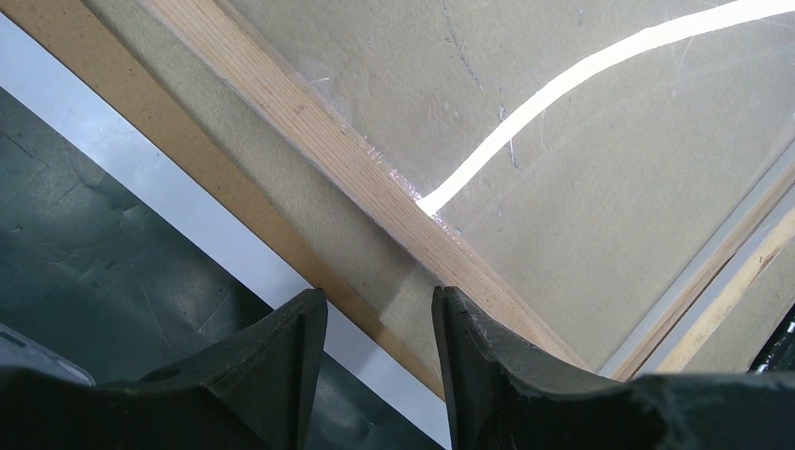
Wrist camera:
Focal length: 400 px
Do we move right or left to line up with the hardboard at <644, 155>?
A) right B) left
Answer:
A) right
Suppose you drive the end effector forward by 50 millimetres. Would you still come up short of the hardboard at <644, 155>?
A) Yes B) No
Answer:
A) Yes
